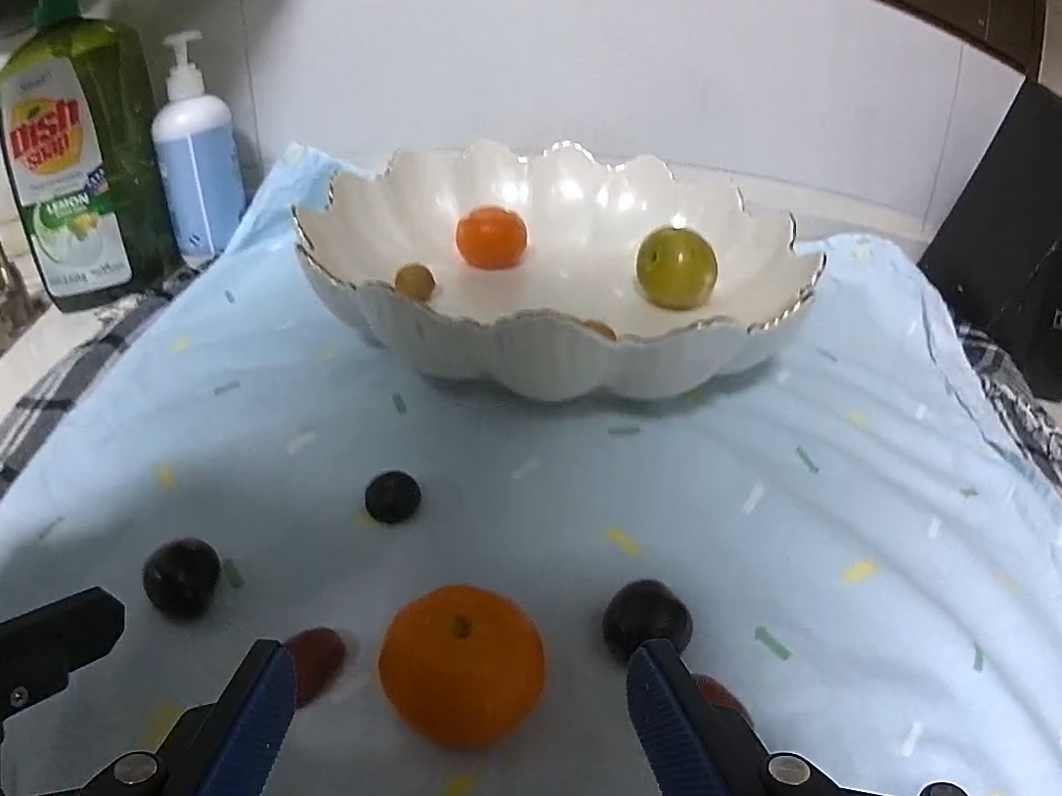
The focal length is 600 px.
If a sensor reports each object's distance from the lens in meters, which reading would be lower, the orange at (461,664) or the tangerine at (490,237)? The orange
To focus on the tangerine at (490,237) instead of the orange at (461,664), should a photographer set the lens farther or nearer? Farther
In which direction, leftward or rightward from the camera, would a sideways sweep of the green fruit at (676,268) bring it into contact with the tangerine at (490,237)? Leftward
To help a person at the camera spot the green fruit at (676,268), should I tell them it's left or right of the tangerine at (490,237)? Right
